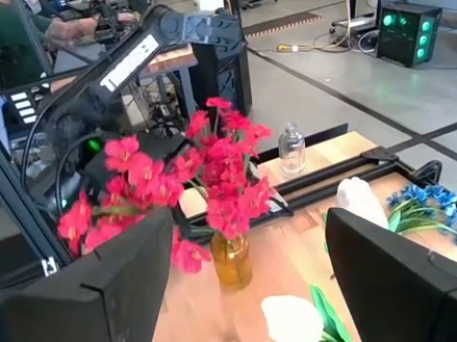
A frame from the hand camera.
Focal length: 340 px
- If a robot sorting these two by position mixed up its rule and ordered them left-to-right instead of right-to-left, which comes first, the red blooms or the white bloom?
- The red blooms
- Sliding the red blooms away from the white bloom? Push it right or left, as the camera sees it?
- Left
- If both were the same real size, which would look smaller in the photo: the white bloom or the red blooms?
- The red blooms
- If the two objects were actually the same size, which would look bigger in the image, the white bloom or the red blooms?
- The white bloom
